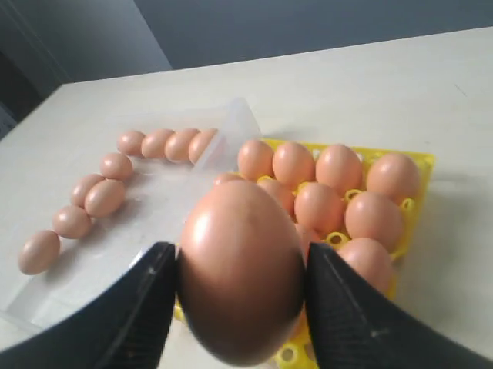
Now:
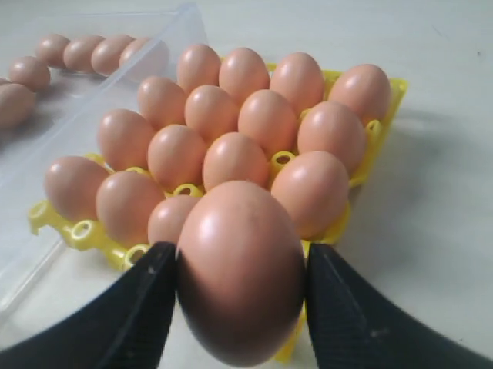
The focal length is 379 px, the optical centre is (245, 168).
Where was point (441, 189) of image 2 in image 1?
[475, 248]
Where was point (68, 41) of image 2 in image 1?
[143, 135]
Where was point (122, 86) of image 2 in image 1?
[197, 181]
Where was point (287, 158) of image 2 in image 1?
[339, 238]
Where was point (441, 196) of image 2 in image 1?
[475, 255]
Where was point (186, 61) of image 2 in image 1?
[245, 155]
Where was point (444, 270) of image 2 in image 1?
[482, 324]
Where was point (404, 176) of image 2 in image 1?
[442, 238]
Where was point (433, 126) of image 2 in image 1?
[463, 187]
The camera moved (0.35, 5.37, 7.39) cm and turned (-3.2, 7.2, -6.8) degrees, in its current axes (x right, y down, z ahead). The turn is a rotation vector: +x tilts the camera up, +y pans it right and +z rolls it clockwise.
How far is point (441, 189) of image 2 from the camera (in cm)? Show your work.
Match in image 1: (475, 248)
Lens distortion: small
Without the rotation = (475, 248) rotated by (3.2, -7.2, 6.8) degrees = (403, 244)
Parallax in y = 244 - 189 = 55 px
Pixels from centre = 244 - 168 = 76 px
Depth = (focal length × move down - pixels from centre × move ahead) / parallax = (379 × 5.37 - 76 × 7.39) / 55 = (2035.23 - 561.64) / 55 = 1473.59 / 55 = 26.8 cm
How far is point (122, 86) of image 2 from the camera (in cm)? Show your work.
Match in image 1: (197, 181)
Lens distortion: small
Without the rotation = (197, 181) rotated by (3.2, -7.2, 6.8) degrees = (148, 151)
Parallax in y = 151 - 86 = 65 px
Pixels from centre = 151 - 168 = -17 px
Depth = (focal length × move down - pixels from centre × move ahead) / parallax = (379 × 5.37 - (-17) × 7.39) / 65 = (2035.23 - (-125.63)) / 65 = 2160.86 / 65 = 33.2 cm
